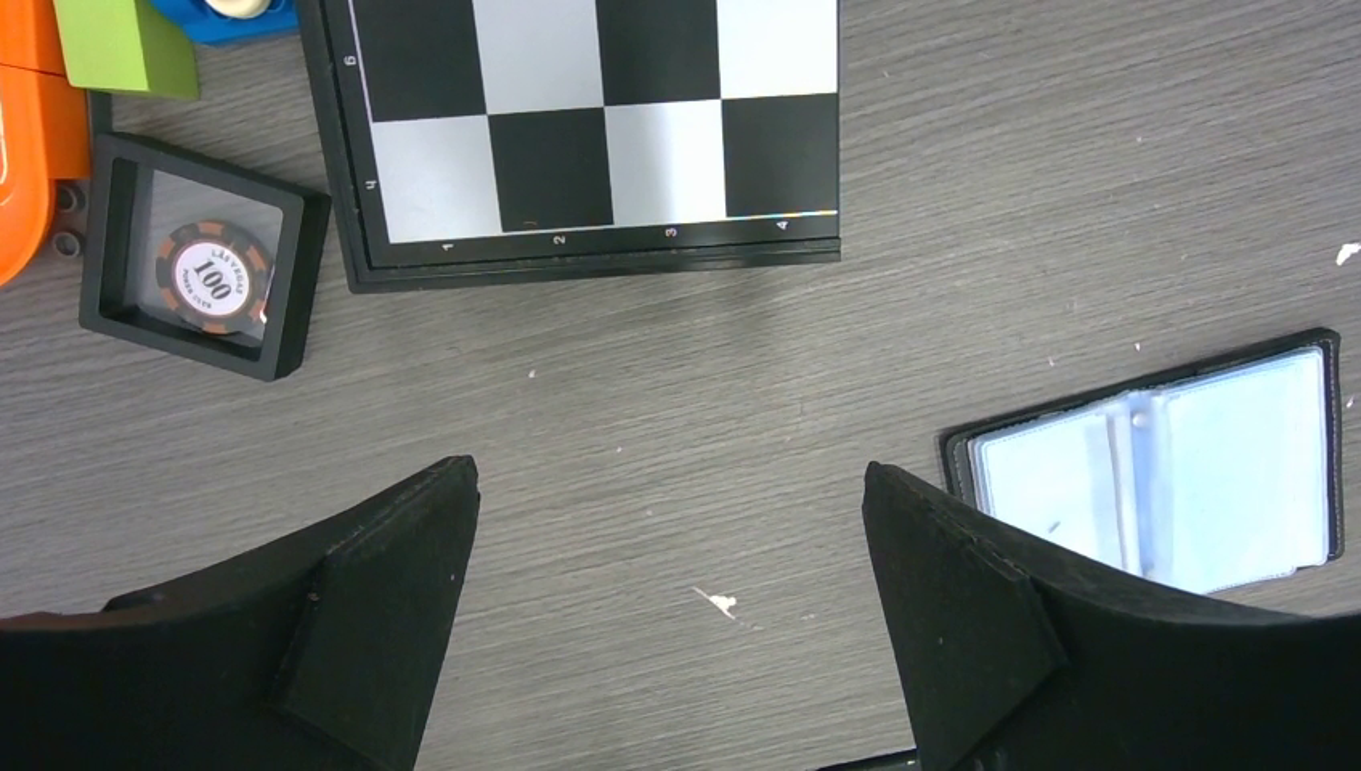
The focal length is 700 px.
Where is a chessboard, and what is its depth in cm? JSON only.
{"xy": [568, 137], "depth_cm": 21.2}
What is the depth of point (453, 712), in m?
0.31
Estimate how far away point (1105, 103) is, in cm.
24.7
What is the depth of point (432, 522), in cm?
12.1
